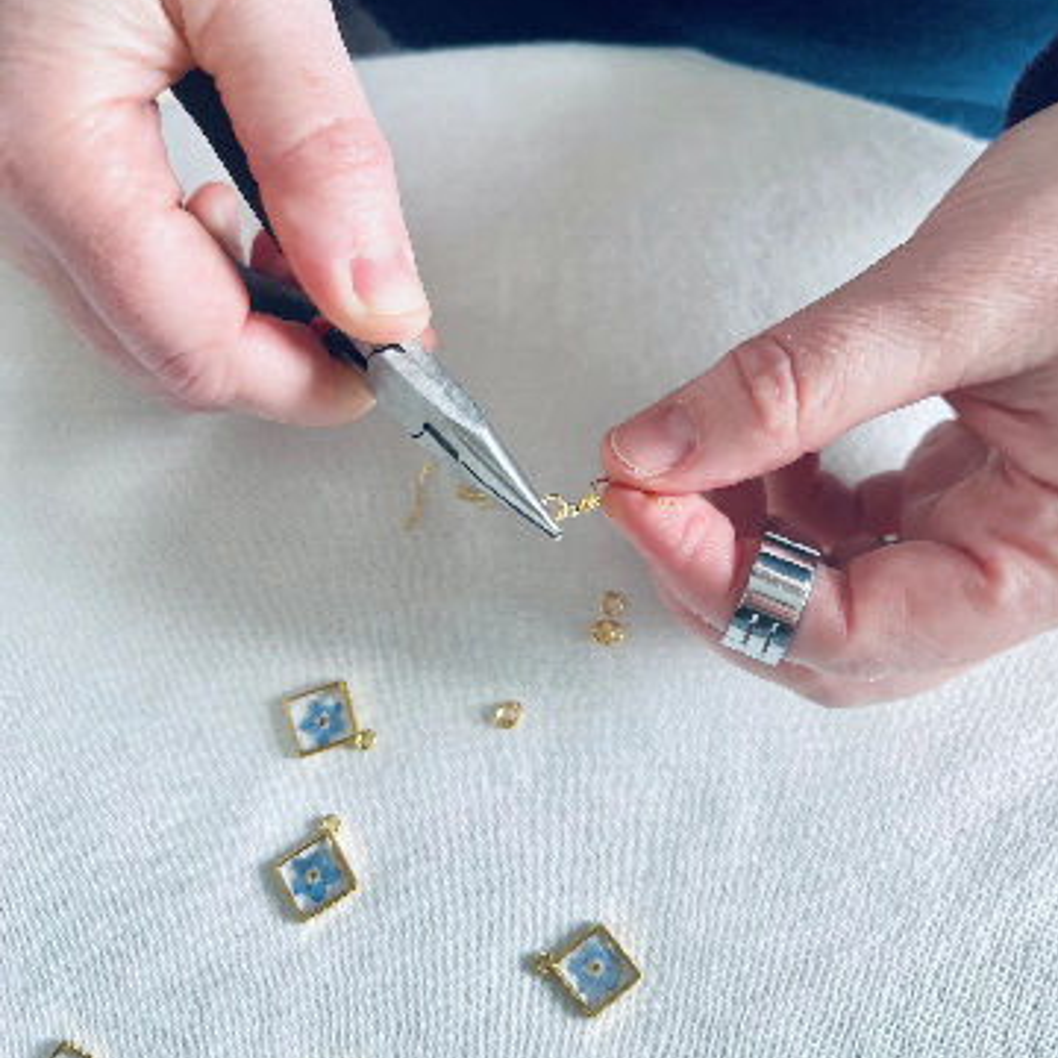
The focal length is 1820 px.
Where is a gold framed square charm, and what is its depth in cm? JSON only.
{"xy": [592, 971], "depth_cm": 30.0}
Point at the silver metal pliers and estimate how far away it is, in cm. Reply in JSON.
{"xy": [380, 365], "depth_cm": 31.4}
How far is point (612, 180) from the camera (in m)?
0.372
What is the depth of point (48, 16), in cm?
30.5
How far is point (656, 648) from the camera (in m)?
0.330
